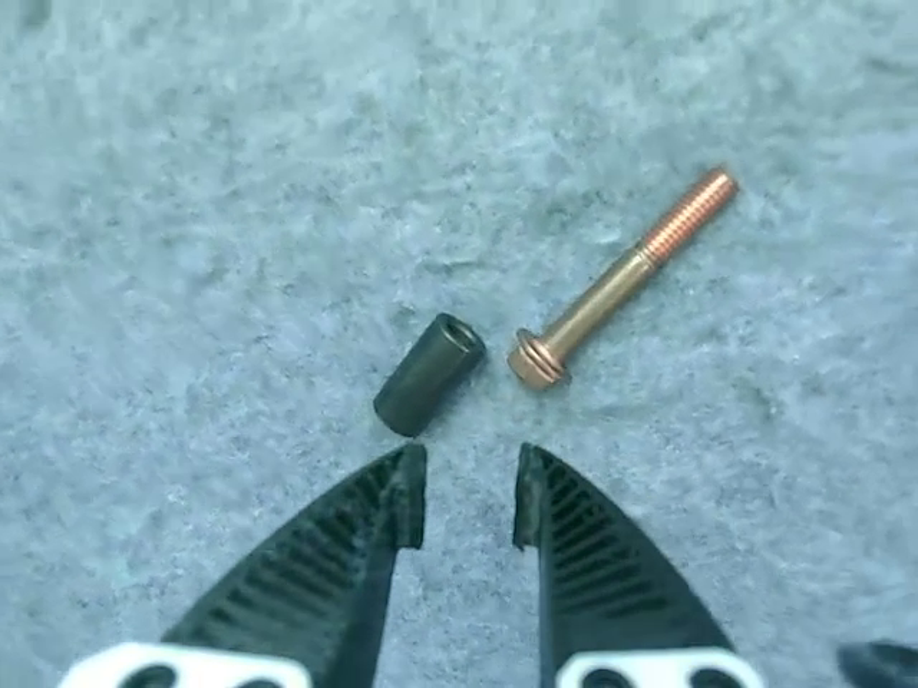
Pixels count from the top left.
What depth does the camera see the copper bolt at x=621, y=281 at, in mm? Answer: 169 mm
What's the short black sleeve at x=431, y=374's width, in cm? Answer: 1.6 cm
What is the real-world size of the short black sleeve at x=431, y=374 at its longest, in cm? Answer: 3.8 cm
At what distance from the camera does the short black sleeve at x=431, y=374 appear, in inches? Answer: 7.1 in
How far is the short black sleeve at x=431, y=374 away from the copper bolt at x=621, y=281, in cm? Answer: 5.8 cm
